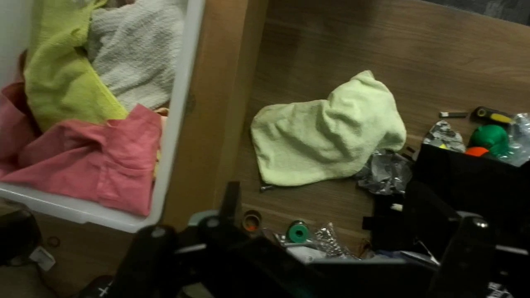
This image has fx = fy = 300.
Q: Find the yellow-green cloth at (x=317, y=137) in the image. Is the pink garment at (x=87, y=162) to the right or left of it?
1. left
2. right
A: 1. left
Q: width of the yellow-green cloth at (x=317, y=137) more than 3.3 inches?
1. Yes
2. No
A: 1. Yes
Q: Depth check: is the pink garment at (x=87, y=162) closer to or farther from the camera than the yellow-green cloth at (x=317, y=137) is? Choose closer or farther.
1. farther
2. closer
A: 2. closer
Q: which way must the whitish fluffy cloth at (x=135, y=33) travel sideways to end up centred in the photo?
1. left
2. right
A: 2. right
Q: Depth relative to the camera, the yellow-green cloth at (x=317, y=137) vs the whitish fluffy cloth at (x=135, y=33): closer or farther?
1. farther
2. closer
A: 1. farther
